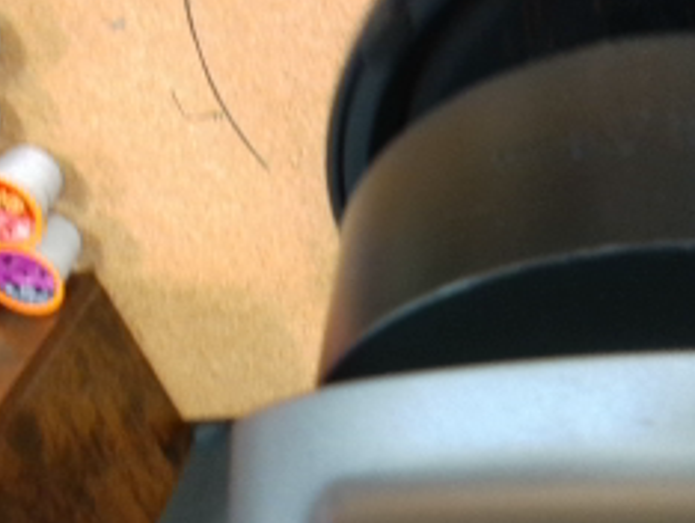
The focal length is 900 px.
Q: Could you tell me how far apart the spot at (54, 301) and the spot at (280, 191) really are?
A: In the real scene, the spot at (54, 301) and the spot at (280, 191) are separated by 15.5 centimetres, point to point.
Q: What is the distance between the camera and the spot at (164, 509)?
A: The spot at (164, 509) is at a depth of 63.2 centimetres.
Q: Less than 20 centimetres from the camera: is that where the spot at (19, 164) is? (Y/N)
A: N
Q: Is the camera closer to the spot at (54, 301) than to the spot at (527, 7)? (Y/N)
A: N
Q: Quick one: depth of the spot at (280, 191)?
A: The spot at (280, 191) is at a depth of 52.4 centimetres.
